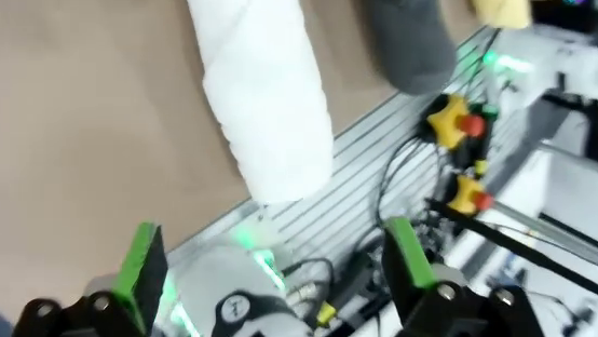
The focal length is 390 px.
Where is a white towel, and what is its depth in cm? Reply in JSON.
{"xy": [262, 81], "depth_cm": 27.3}
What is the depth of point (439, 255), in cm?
83.4
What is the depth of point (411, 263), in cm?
10.8
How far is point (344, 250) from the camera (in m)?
0.700
